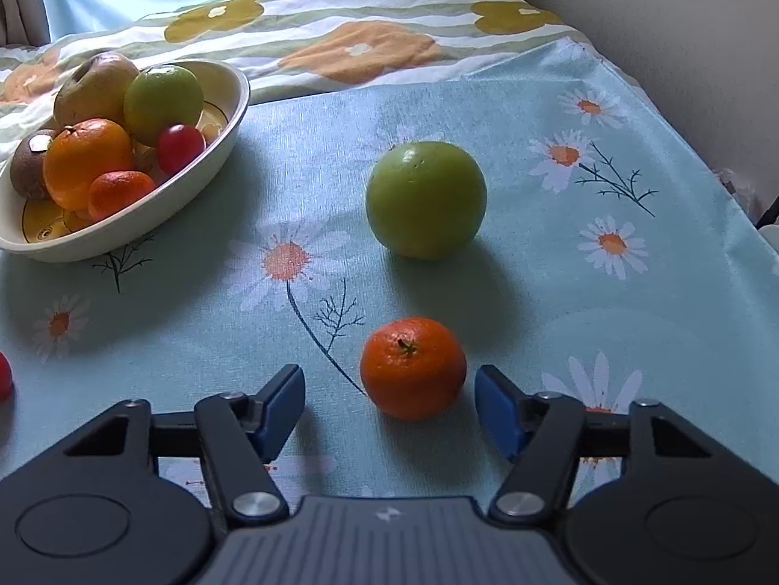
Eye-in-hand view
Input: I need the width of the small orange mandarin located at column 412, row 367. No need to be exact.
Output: Around 35 mm.
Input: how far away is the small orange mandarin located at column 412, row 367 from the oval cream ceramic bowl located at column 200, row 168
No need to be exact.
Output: Around 147 mm.
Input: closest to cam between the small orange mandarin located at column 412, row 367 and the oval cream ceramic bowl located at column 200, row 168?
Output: The small orange mandarin.
